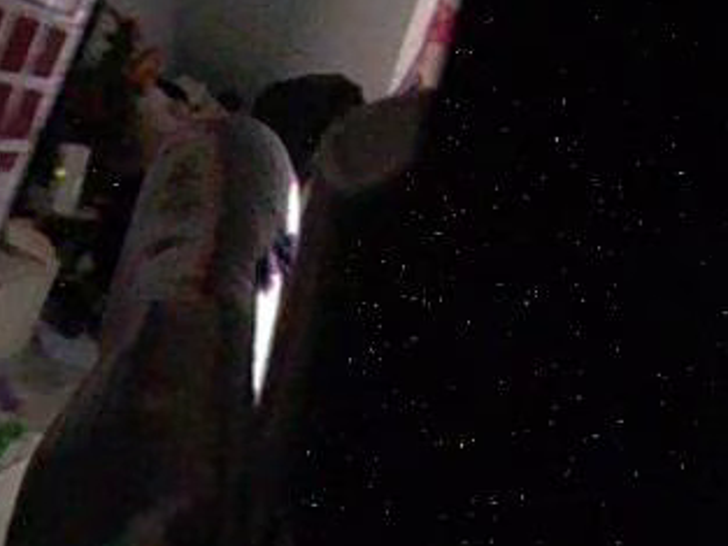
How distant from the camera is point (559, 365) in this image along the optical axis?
5.1cm

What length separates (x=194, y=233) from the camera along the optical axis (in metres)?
0.082

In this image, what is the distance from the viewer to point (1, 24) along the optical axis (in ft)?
1.778

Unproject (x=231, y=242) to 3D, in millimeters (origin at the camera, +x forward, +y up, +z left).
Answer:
(82, 3, 12)

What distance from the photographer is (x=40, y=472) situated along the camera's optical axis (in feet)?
0.223

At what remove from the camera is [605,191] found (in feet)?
0.161

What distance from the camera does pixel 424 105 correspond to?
5.3 centimetres

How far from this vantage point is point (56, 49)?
626 mm

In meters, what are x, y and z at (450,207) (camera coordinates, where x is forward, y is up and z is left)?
(0.051, 0.004, -0.004)

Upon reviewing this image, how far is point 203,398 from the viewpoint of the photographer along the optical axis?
0.220 ft

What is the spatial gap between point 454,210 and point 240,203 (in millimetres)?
38

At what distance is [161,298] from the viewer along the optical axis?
0.247ft

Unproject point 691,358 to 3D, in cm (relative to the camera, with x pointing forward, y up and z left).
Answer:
(5.0, -0.4, -1.6)
